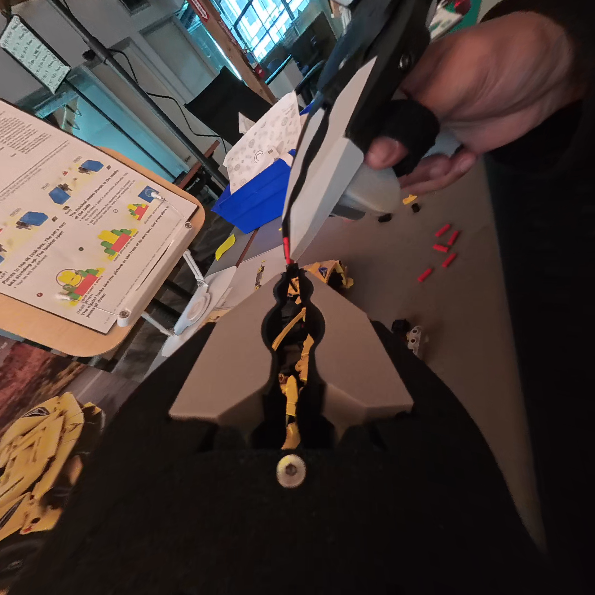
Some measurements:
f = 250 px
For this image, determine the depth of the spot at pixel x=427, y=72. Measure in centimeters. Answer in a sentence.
The z-distance from the camera to the spot at pixel x=427, y=72 is 13.0 centimeters.
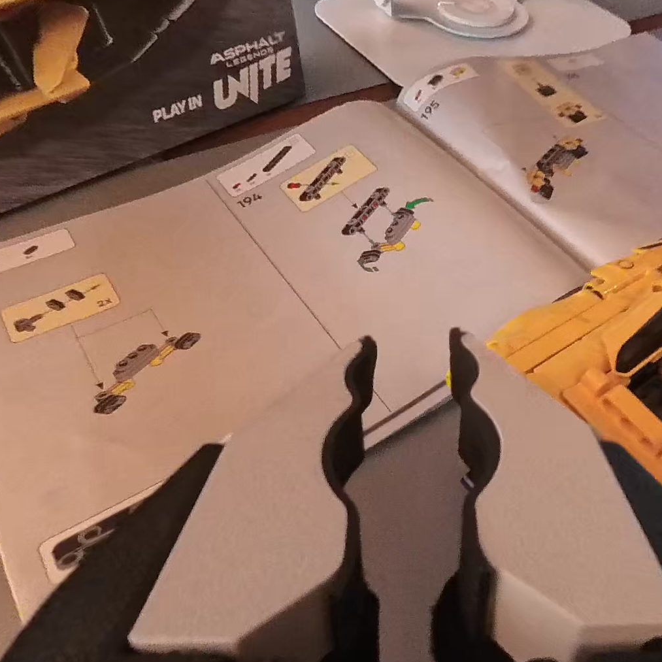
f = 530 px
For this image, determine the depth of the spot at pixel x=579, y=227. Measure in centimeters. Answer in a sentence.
The z-distance from the camera to the spot at pixel x=579, y=227 is 25.9 centimeters.
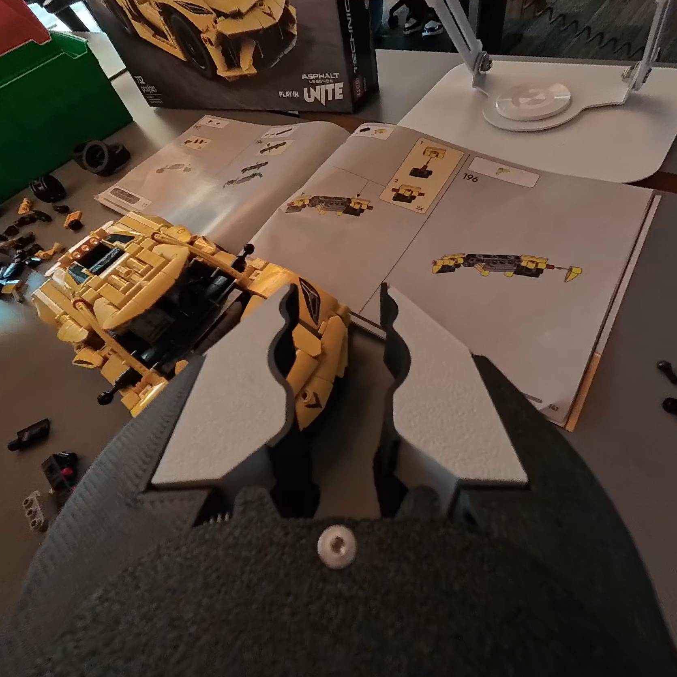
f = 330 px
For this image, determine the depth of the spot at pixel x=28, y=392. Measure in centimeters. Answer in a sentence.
The z-distance from the camera to the spot at pixel x=28, y=392 is 27.4 centimeters.
